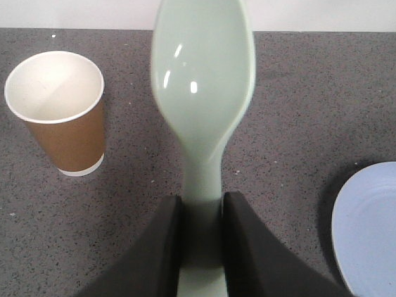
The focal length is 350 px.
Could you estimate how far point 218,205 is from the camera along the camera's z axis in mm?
116

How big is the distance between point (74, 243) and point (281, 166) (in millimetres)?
264

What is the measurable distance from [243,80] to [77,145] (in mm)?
274

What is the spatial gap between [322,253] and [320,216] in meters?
0.044

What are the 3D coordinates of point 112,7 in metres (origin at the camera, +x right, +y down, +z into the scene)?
(-0.134, -0.223, 0.551)

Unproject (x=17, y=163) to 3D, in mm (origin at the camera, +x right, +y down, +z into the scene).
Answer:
(-212, 18, 424)

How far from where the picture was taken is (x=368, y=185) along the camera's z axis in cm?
43.9

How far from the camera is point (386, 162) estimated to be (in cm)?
44.4

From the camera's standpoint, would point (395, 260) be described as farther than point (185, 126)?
Yes

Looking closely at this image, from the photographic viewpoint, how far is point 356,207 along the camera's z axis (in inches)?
16.79

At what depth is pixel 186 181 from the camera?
4.62 inches

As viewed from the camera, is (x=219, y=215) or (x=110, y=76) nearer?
(x=219, y=215)

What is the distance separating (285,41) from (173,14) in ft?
1.668

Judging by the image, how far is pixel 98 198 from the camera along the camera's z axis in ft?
1.349

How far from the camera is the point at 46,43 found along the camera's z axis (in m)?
0.533

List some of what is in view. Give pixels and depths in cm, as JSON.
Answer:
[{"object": "mint-green spoon", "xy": [203, 82], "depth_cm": 12.6}]

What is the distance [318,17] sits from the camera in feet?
1.920

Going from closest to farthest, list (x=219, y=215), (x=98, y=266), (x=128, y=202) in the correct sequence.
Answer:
(x=219, y=215), (x=98, y=266), (x=128, y=202)
